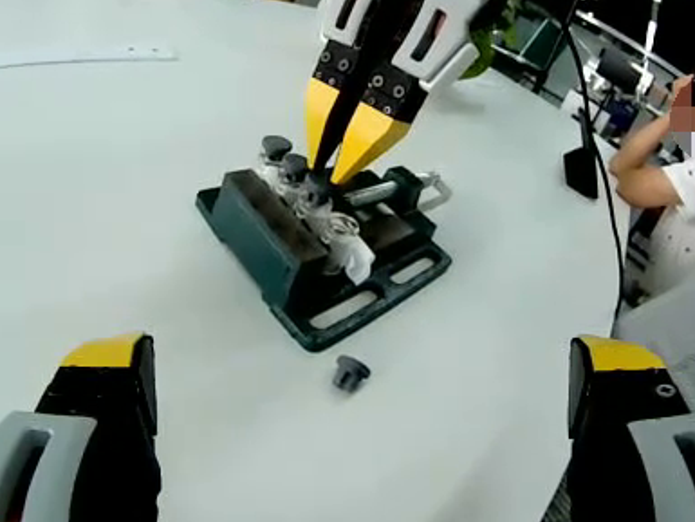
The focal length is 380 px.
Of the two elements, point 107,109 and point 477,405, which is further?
point 107,109

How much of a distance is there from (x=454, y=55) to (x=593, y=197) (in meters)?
0.590

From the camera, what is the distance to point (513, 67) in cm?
140.6

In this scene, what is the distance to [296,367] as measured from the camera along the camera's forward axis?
200 millimetres

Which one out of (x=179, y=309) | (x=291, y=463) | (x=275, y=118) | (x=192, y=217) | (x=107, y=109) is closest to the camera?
(x=291, y=463)

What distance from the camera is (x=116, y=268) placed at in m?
0.191

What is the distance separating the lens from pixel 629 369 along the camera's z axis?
0.260 ft

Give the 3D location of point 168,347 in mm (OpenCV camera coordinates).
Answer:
(-89, 48, 175)

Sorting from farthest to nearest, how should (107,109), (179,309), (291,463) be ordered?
(107,109) > (179,309) > (291,463)

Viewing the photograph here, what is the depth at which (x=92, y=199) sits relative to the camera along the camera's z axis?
218mm

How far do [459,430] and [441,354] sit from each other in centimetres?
5.8

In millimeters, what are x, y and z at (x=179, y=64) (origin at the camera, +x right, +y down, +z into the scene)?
(-236, -259, 432)

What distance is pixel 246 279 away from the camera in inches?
9.08

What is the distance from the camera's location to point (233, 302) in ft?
0.701

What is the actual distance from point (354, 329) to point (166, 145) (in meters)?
0.228

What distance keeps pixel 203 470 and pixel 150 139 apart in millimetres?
275

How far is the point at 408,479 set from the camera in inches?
6.72

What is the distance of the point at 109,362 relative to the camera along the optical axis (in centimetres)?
8.2

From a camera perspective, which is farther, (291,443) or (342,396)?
(342,396)

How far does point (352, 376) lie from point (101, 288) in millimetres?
143

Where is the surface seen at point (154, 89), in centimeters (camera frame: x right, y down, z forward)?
(-22.7, -18.6, 36.3)

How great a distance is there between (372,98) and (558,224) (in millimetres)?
440

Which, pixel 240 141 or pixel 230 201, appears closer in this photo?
pixel 230 201
